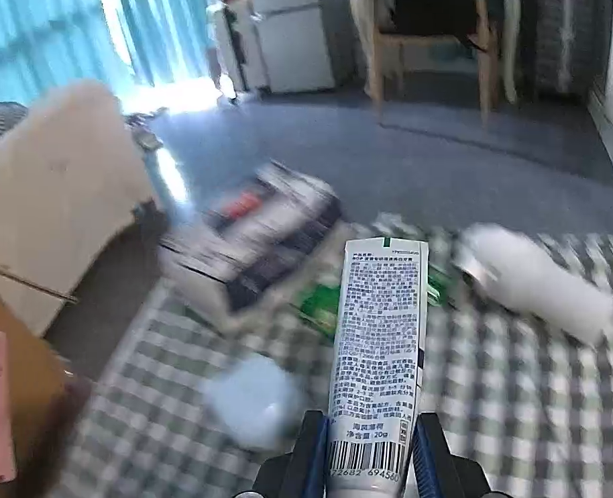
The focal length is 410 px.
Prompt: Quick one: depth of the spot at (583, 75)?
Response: It's 1.51 m away.

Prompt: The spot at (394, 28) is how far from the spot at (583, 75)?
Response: Around 0.96 m, point to point.

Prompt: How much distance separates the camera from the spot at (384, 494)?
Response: About 0.09 m.

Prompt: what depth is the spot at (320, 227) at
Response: 0.28 m.

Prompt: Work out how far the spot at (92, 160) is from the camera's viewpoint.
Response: 1.21 m or so.

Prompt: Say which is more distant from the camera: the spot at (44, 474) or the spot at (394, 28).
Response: The spot at (394, 28) is deeper.

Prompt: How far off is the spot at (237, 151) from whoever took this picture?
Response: The spot at (237, 151) sits about 1.85 m away.

